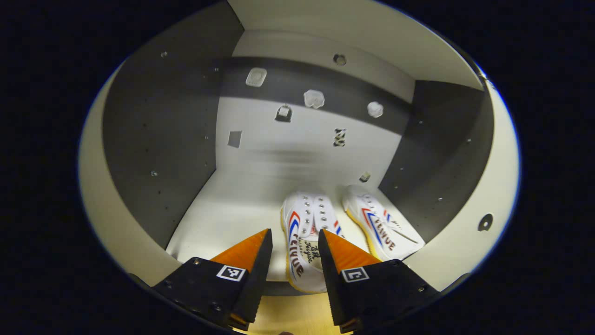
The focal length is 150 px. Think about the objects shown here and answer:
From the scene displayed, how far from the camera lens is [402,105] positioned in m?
0.29

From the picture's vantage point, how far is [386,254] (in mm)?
159

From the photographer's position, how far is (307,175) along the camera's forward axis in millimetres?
372

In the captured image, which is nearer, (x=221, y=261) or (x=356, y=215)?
(x=221, y=261)

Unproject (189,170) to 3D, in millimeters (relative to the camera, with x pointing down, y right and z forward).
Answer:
(1, -178, 200)

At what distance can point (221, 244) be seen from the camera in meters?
0.16

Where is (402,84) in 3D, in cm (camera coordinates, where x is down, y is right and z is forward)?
(-25.0, 27.1, 25.0)

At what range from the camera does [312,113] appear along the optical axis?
0.963 feet

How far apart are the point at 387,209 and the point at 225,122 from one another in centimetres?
45.5

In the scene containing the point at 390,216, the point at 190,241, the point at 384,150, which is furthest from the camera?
the point at 384,150

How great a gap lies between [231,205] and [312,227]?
14.6 centimetres

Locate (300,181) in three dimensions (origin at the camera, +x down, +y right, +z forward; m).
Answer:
(0.034, 0.007, 0.375)

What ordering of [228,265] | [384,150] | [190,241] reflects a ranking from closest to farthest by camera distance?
[228,265] → [190,241] → [384,150]

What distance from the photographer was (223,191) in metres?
0.27

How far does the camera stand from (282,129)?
306 mm

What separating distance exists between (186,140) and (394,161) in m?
0.49

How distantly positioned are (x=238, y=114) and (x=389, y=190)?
45.0 cm

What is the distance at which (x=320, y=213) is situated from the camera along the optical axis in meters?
0.22

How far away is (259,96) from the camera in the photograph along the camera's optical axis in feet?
0.86

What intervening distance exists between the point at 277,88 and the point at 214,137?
182mm

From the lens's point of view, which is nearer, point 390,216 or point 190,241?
point 190,241

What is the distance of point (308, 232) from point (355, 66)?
0.37m

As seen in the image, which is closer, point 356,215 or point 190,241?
point 190,241
